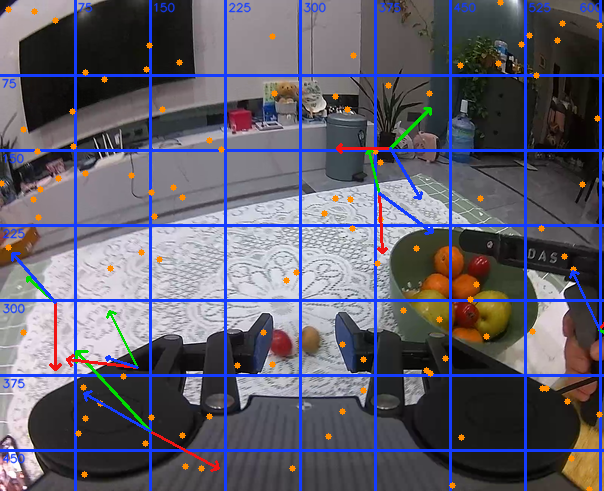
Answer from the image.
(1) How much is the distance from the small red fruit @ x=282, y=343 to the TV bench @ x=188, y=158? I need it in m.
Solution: approx. 1.52 m
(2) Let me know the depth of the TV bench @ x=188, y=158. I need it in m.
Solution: approx. 1.50 m
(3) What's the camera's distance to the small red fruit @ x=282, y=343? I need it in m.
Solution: approx. 0.29 m
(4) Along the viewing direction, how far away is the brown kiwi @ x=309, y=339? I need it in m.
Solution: approx. 0.29 m
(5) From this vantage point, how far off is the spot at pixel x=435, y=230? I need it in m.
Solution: approx. 0.36 m
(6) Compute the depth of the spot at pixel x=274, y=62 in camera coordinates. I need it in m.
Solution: approx. 1.57 m
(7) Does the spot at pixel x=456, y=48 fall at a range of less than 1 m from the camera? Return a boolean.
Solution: false
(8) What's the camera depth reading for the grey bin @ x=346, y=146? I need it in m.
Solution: approx. 1.60 m
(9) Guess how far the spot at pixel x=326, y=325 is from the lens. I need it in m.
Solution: approx. 0.34 m
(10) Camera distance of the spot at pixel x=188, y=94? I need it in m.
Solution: approx. 1.49 m
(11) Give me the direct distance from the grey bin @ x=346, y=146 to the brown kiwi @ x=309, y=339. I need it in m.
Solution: approx. 1.52 m
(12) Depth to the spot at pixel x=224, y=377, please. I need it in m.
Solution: approx. 0.07 m
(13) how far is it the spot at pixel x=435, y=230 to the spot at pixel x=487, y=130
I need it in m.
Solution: approx. 2.69 m
